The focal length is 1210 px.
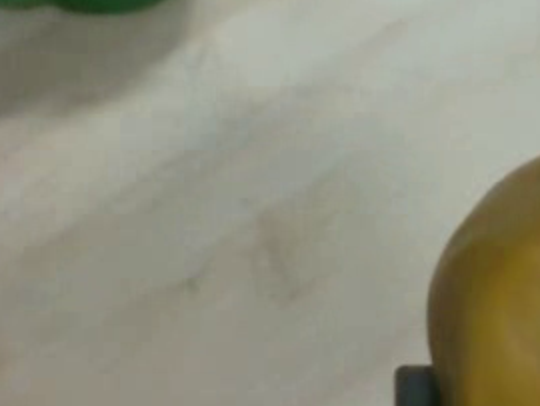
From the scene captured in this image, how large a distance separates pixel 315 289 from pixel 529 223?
0.152 m

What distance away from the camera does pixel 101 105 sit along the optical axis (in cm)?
31.8

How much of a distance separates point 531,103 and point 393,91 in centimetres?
3.7

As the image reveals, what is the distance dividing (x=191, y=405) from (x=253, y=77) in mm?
86

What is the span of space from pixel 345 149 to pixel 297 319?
0.152 ft

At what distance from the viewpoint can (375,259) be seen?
305mm

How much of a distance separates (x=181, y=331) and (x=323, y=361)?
1.41 inches

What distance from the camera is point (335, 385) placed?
0.297m

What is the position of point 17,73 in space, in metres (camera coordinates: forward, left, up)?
(0.320, 0.065, 0.034)

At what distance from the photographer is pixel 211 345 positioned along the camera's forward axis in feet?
0.986

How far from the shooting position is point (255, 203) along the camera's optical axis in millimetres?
310

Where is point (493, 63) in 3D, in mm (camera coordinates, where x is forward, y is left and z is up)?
(318, -59, 37)

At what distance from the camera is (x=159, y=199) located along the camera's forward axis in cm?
31.1

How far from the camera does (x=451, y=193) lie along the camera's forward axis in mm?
309

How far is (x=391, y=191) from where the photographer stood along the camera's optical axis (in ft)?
1.015

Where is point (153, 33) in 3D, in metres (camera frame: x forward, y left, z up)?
(0.323, 0.030, 0.045)

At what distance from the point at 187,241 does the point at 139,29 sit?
2.32 inches

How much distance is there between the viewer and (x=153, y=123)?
316mm
